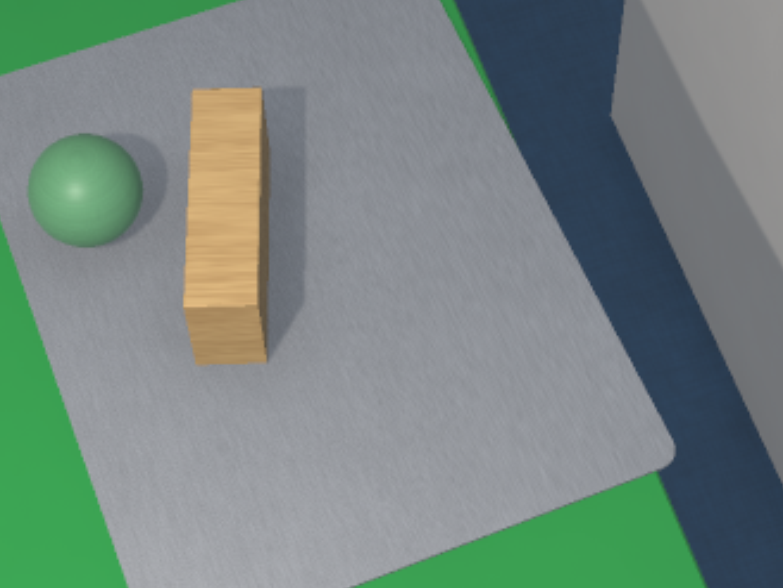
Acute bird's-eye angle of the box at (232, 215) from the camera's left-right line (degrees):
89
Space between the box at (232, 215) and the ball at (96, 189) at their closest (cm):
3.2
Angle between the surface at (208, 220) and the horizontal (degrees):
0
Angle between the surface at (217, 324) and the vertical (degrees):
0
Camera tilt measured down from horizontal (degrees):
59
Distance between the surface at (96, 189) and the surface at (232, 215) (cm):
8.6
